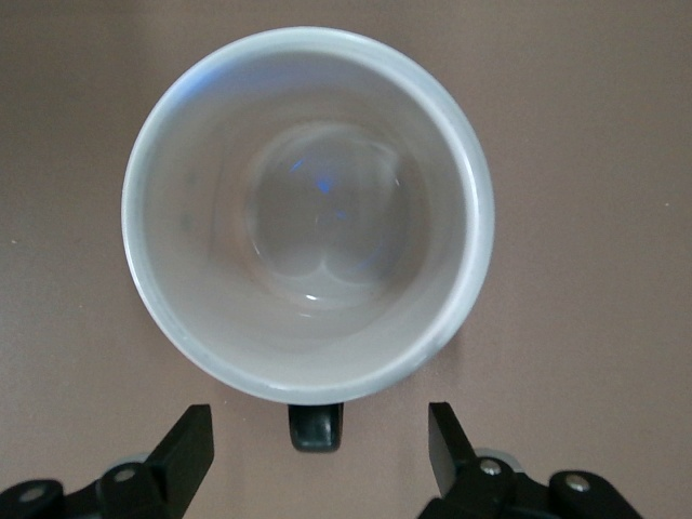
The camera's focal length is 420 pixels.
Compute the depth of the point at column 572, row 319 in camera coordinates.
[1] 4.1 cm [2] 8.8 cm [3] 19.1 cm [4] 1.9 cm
3
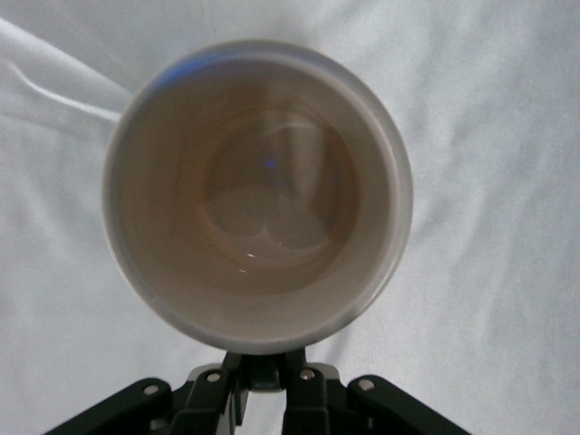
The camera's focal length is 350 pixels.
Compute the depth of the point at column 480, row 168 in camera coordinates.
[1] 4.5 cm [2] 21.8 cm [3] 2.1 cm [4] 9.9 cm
2
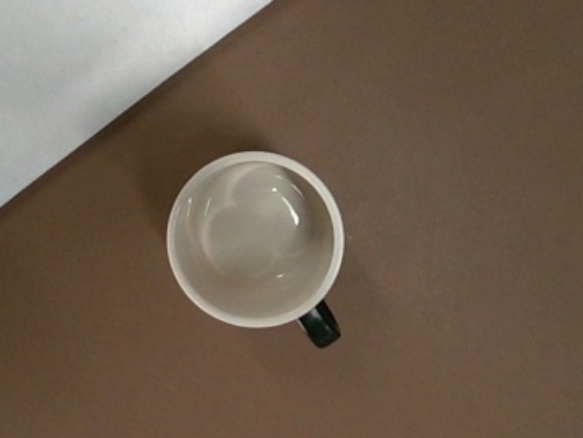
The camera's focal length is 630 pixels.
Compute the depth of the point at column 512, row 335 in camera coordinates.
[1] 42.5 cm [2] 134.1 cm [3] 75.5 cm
1
